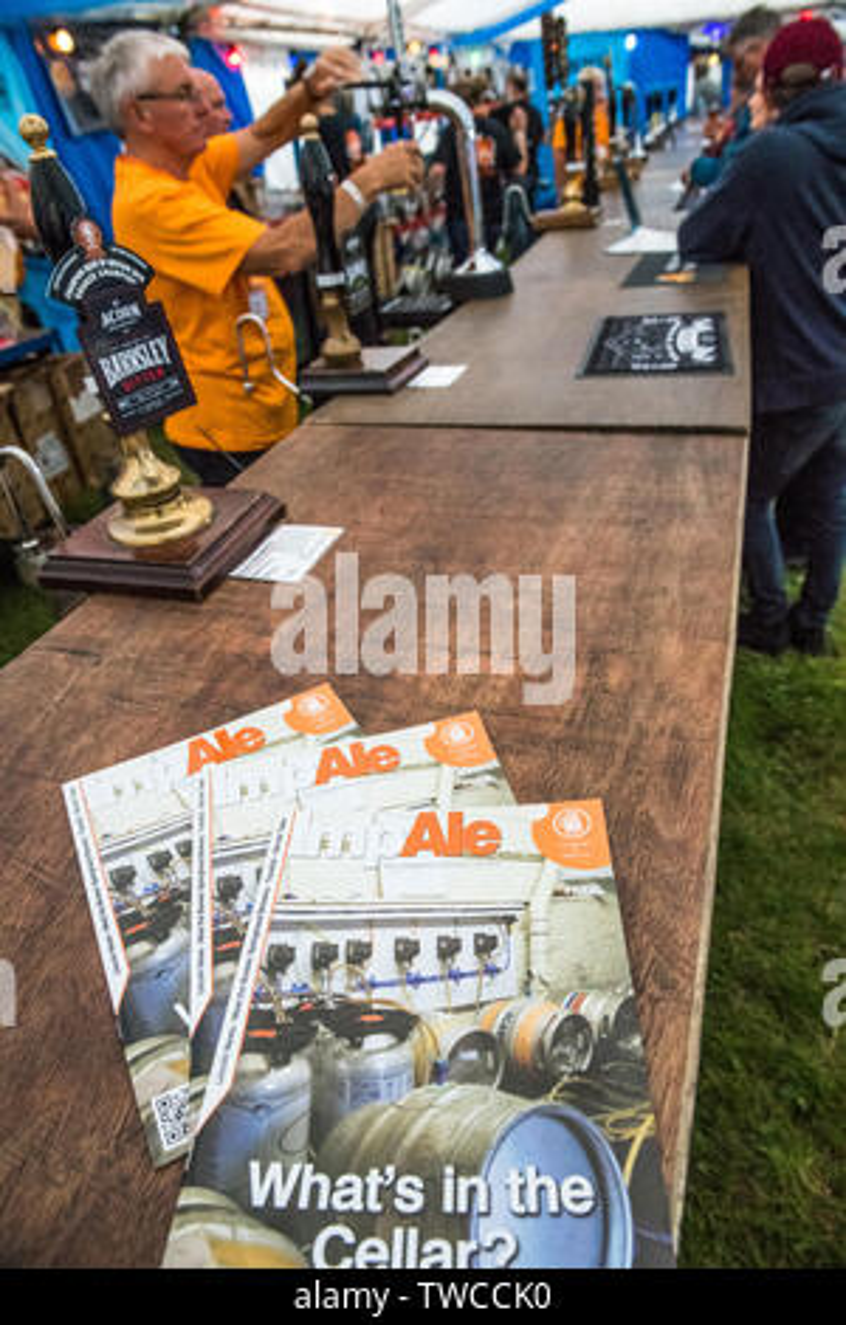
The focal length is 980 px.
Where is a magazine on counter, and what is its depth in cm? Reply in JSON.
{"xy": [430, 1055], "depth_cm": 37.2}
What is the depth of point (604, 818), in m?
0.446
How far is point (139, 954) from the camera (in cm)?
41.3
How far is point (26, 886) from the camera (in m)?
0.449
